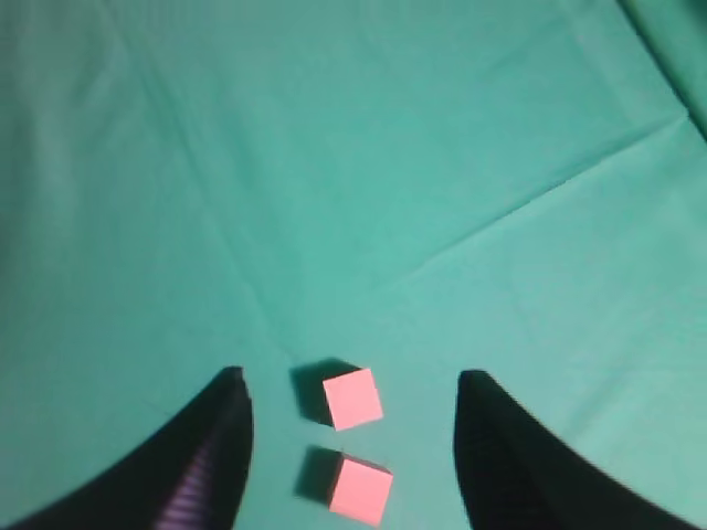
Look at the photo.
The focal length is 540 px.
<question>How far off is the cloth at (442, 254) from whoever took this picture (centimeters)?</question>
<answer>39.4</answer>
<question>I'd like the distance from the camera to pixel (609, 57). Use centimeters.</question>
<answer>45.5</answer>
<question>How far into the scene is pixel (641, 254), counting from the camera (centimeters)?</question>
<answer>41.3</answer>
